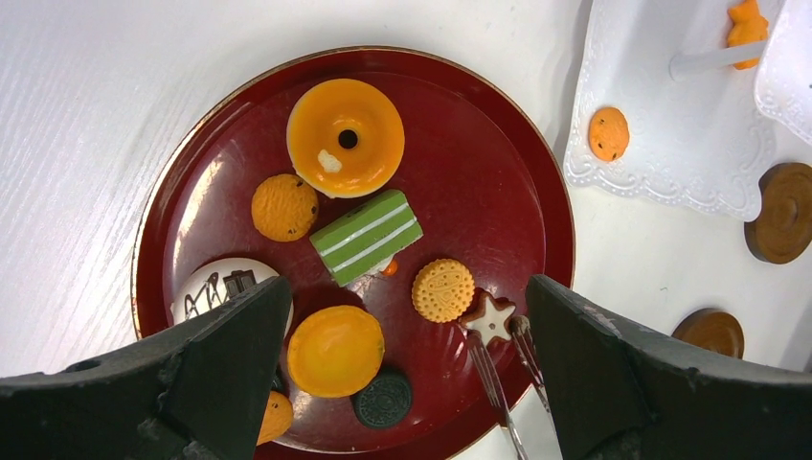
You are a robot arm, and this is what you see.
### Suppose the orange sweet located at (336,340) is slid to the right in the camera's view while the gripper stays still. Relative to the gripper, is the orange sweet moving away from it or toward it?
Toward it

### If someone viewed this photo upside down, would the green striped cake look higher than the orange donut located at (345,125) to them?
Yes

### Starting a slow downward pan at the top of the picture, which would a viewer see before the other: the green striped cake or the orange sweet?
The green striped cake

